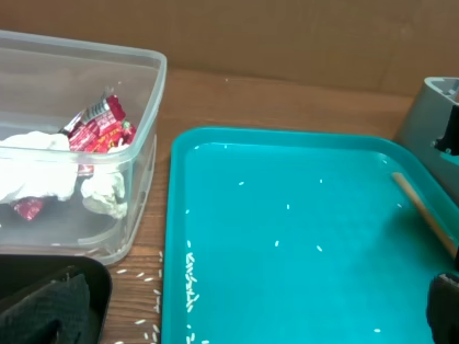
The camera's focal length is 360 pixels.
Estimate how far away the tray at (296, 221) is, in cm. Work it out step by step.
Physical size ≈ 26.0 cm
Edges: (167, 240), (446, 254)
Size in the image = sqrt((446 - 167)^2 + (254 - 240)^2) = 279 px
Distance = focal length * physical size / size in the image = 360 * 26.0 / 279 = 33.5 cm
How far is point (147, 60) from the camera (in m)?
0.346
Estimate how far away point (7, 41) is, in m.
0.329
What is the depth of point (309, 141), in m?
0.453
